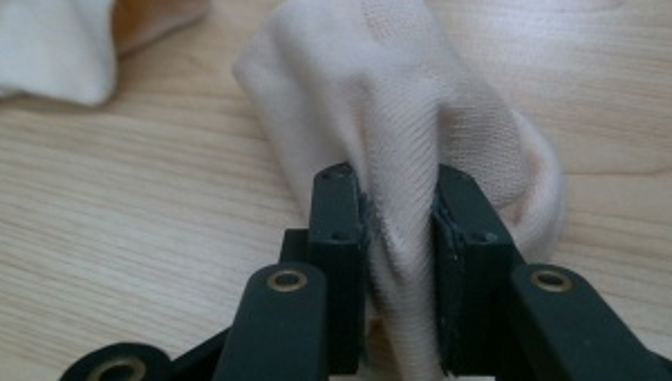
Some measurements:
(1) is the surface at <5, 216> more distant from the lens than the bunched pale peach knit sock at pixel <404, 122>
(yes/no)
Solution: yes
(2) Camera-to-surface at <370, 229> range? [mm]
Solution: The z-distance from the camera to the surface at <370, 229> is 86 mm.
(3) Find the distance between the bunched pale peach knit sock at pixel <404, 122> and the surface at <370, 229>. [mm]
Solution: Measured point to point, the bunched pale peach knit sock at pixel <404, 122> and the surface at <370, 229> are 20 mm apart.
